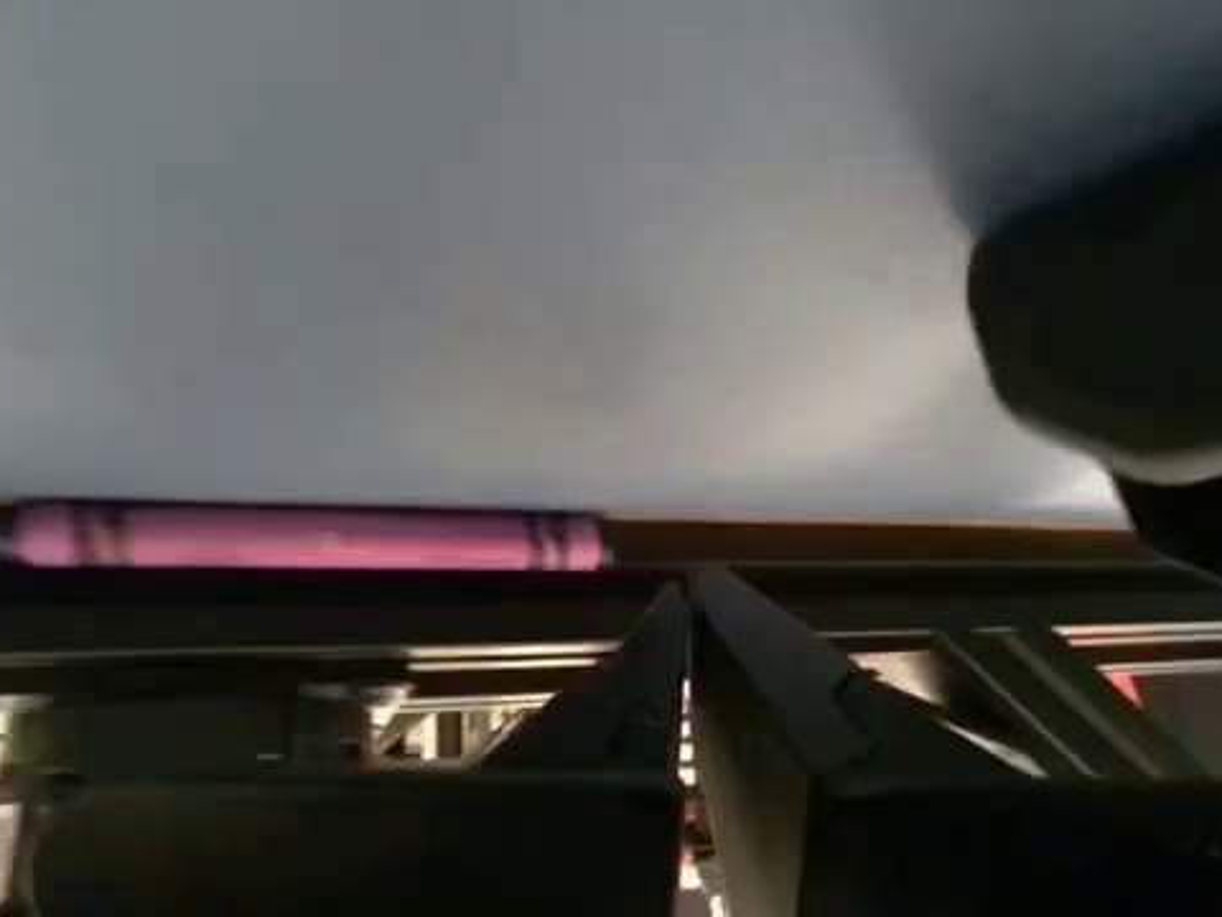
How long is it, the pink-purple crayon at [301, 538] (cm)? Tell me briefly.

Maybe 8.0 cm.

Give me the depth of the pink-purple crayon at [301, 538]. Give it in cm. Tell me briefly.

11.6 cm, roughly.

